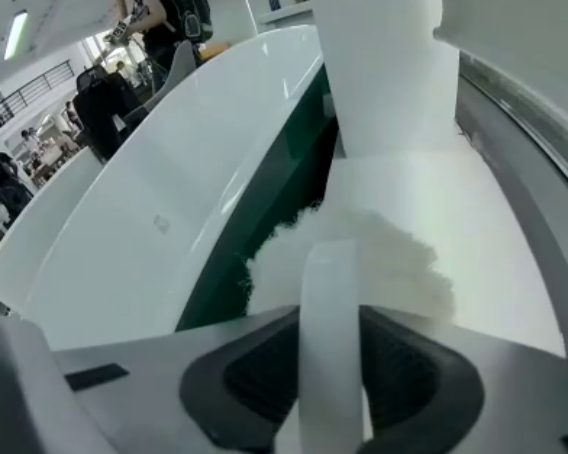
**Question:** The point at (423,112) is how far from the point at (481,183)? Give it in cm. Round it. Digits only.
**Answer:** 14

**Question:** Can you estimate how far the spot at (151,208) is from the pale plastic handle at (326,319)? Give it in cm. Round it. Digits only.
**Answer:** 72

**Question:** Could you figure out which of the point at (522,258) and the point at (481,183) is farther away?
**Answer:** point at (481,183)

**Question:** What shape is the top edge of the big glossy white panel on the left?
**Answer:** Its top edge is a long, smooth curve.

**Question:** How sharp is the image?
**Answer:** Somewhat soft and blurry.

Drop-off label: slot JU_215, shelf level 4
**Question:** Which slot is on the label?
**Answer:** The label gives slot JU_215.

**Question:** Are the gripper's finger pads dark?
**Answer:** Yes, the gripper's finger pads are dark.

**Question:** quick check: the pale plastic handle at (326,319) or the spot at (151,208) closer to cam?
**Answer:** pale plastic handle

